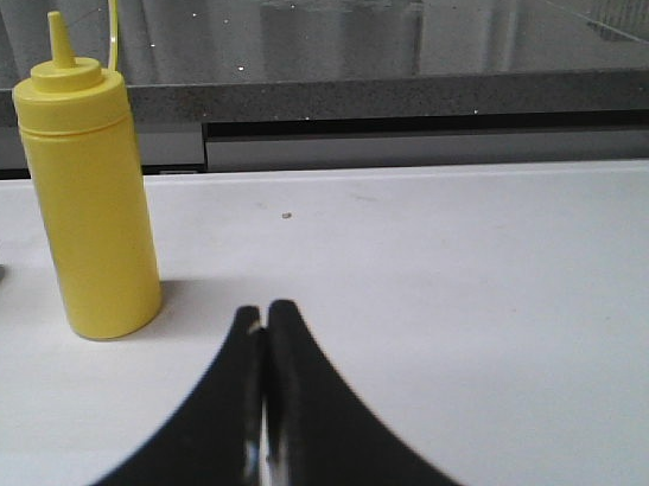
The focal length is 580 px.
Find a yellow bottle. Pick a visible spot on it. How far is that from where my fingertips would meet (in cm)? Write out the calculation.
Where the fingertips would meet: pixel (277, 346), depth ≈ 11.7 cm
Yellow bottle: pixel (72, 106), depth ≈ 29.9 cm
Forward = object depth - fingertip depth = 29.9 - 11.7 = 18.2 cm
Right of the fingertips ≈ -10.4 cm
Down from the fingertips ≈ -7.4 cm
Total distance = √(forward² + right² + down²) = √(18.2² + (-10.4)² + (-7.4)²) = 22.2 cm
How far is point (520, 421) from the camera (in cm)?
29.9
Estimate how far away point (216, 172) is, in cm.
59.0
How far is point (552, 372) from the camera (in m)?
0.326
